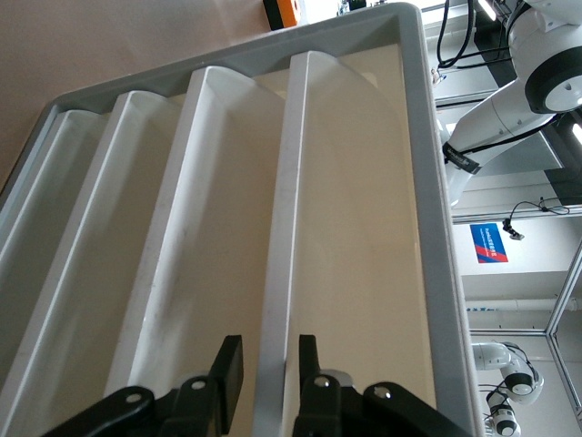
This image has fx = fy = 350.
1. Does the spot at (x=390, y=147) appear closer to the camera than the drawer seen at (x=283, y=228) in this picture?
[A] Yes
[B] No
B
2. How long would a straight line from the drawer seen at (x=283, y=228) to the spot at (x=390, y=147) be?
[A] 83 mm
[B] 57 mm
A
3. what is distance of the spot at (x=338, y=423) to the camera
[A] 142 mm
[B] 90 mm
B
